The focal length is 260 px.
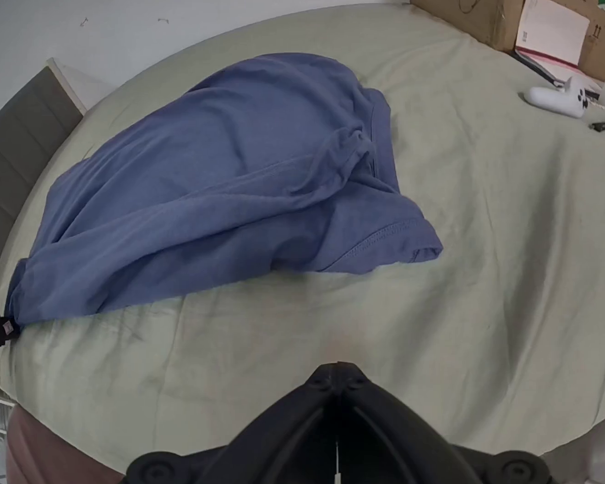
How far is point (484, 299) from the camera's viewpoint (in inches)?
5.13

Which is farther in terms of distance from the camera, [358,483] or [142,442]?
[142,442]

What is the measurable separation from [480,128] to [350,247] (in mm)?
200

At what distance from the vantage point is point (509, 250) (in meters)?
0.14

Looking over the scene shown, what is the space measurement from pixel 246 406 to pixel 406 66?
1.415 feet

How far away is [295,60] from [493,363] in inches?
15.50

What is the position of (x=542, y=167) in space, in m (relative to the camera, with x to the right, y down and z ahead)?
(0.224, -0.078, 0.169)

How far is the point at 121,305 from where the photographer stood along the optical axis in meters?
0.19

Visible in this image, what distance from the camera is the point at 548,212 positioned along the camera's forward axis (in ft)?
0.47

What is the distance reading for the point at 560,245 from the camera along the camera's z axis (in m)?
0.13

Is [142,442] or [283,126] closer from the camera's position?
[142,442]

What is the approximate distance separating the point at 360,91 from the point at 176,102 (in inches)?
10.46

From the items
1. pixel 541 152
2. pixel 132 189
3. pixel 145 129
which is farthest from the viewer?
pixel 145 129

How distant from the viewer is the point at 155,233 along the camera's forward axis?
0.18 metres

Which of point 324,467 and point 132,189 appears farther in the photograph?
point 132,189

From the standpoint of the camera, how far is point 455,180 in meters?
0.18

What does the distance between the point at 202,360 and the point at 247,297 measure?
0.178 ft

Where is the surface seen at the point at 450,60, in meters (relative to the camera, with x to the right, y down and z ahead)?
(0.222, -0.296, 0.303)

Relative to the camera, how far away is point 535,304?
0.12 metres

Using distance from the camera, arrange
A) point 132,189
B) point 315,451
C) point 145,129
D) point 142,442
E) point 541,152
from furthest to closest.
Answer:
point 145,129
point 132,189
point 541,152
point 142,442
point 315,451

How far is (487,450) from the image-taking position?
8.5cm

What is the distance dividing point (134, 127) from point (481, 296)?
505 mm

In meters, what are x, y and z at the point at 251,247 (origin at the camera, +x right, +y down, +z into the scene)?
(-0.035, 0.004, 0.175)
